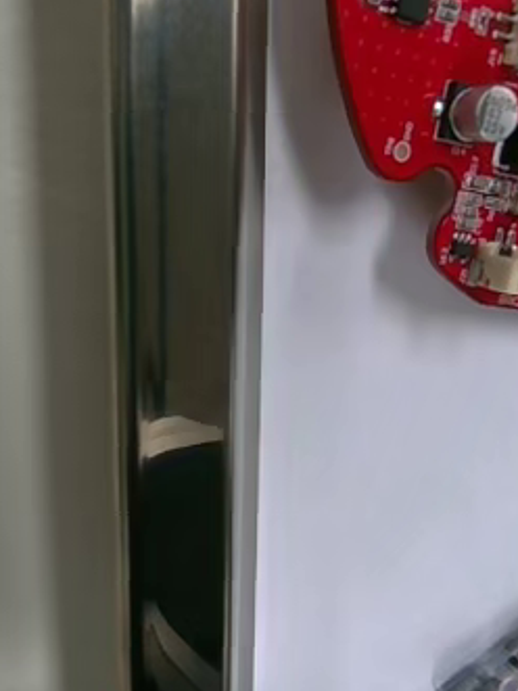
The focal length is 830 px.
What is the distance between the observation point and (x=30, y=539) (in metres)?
0.11

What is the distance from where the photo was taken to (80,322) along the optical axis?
10.6 cm

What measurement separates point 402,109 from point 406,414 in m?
0.04

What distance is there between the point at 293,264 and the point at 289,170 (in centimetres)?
1.3

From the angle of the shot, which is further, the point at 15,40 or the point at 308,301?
the point at 308,301

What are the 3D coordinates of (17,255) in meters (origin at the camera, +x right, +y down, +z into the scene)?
(-0.030, -0.011, 0.101)

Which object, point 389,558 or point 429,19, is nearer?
point 429,19

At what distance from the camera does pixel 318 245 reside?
0.378ft

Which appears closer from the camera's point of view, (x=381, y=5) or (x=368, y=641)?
(x=381, y=5)

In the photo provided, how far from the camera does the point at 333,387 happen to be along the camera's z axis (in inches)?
4.76

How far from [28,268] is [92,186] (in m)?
0.01

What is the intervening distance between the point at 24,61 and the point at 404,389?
0.07 metres

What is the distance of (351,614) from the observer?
0.13 m

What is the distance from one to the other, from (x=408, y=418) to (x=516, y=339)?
0.02m

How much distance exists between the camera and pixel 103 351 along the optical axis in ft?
0.35

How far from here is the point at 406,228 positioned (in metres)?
0.12

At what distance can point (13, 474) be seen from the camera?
107 mm

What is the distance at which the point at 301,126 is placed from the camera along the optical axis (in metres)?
0.11

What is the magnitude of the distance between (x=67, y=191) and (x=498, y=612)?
9.9 centimetres

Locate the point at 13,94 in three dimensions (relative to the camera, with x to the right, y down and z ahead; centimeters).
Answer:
(-2.9, -3.0, 9.7)

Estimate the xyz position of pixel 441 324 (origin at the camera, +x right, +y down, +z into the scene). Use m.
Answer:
(0.027, -0.003, 0.124)
